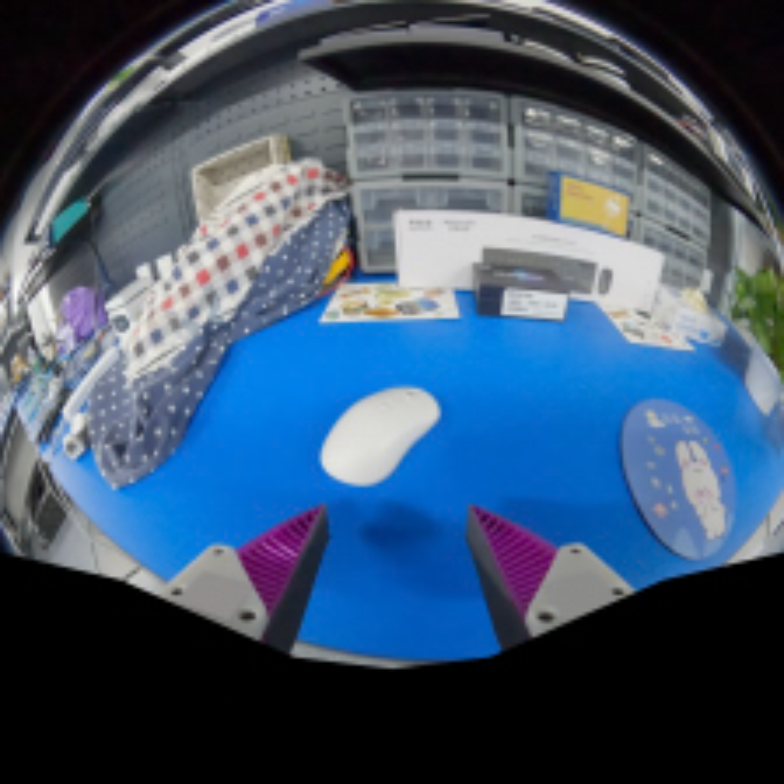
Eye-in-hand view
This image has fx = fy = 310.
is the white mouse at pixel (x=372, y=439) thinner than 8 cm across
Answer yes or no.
yes
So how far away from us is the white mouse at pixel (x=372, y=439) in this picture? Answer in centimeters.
24.2 cm
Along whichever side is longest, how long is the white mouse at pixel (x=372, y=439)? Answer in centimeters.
10.3 cm
